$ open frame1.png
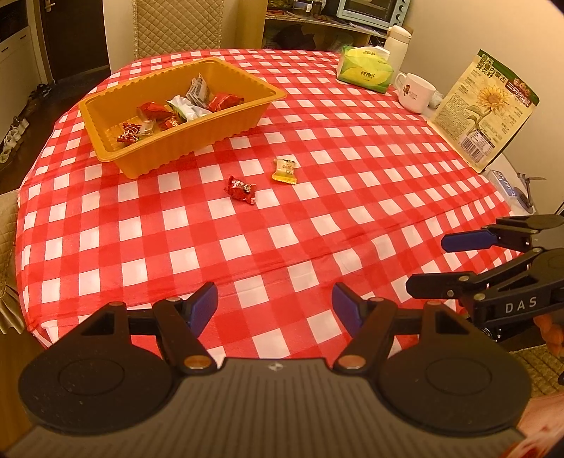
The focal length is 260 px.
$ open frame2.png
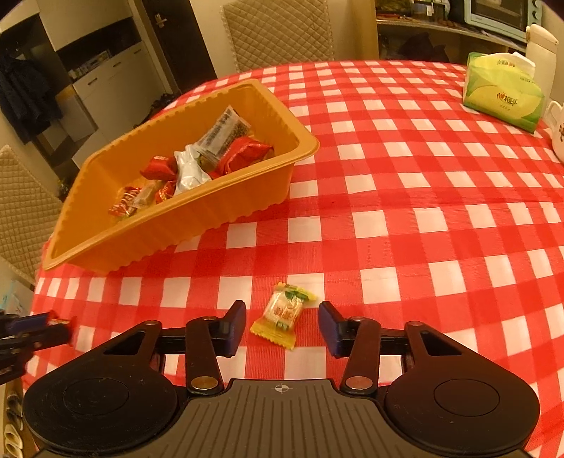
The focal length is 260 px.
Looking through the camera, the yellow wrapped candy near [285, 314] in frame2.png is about 174 millimeters away.
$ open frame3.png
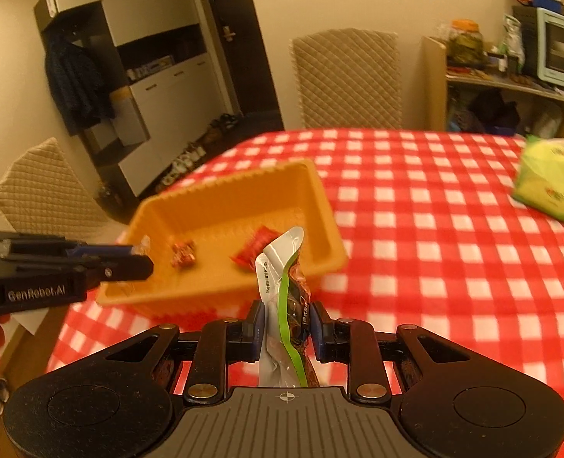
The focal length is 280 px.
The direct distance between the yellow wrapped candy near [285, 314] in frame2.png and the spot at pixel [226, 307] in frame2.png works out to 50 millimeters.
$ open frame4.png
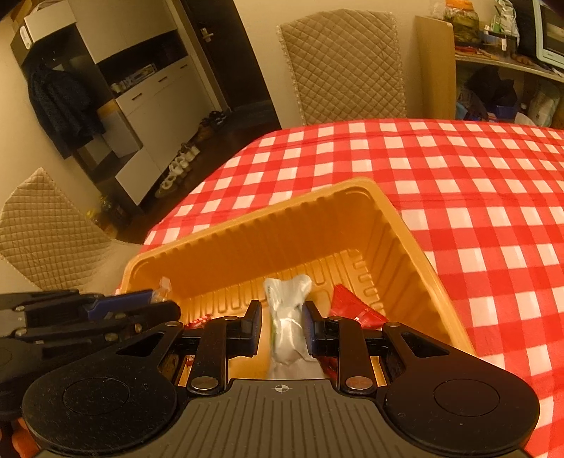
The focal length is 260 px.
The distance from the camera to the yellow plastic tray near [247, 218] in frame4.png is 246 millimeters.
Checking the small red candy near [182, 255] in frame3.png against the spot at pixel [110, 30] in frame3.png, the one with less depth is the small red candy near [182, 255] in frame3.png.
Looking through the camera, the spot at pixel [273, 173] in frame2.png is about 201 millimeters away.
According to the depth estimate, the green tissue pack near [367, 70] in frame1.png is 550 millimeters from the camera.
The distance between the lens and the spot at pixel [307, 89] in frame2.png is 389 millimeters.
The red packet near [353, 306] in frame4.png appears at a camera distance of 186 millimeters.
